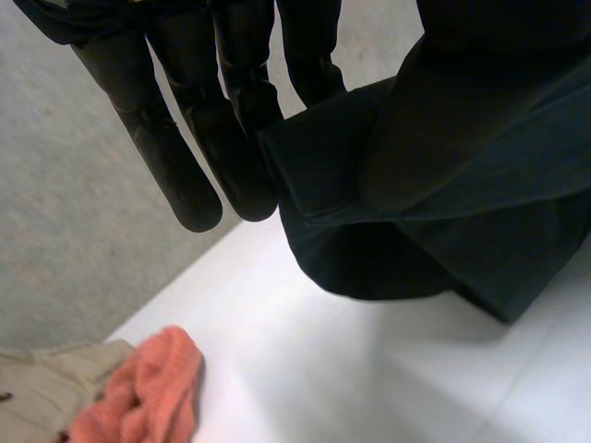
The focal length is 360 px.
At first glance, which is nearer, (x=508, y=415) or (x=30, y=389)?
(x=508, y=415)

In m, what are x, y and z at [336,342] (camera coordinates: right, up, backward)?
(0.030, -0.089, -0.273)

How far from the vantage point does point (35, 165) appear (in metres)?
0.523

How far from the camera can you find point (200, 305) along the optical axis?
0.467 meters

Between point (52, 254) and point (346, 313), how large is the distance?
482mm

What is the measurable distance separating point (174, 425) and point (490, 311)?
0.234 m

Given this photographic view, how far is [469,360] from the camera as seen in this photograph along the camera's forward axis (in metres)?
0.204

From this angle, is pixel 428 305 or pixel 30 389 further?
pixel 30 389

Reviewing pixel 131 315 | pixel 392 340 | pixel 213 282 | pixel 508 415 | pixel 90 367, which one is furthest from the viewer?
pixel 131 315

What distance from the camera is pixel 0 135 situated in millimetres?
501

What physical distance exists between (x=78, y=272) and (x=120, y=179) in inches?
6.30

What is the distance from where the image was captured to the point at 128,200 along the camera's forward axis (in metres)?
0.586

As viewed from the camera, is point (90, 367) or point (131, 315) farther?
point (131, 315)

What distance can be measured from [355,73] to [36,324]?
73.3cm

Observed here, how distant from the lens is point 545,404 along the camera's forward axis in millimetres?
166

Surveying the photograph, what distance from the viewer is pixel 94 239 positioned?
0.569 meters

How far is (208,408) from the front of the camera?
0.295m

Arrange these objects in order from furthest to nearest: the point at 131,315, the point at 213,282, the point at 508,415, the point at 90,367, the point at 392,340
the point at 131,315
the point at 213,282
the point at 90,367
the point at 392,340
the point at 508,415

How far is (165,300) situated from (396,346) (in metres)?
0.427

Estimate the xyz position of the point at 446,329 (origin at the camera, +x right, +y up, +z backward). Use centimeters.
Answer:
(9.5, -6.6, -22.9)

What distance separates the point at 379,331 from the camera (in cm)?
25.9

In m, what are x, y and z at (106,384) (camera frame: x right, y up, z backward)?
(-0.195, -0.164, -0.369)

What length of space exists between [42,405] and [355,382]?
13.02 inches
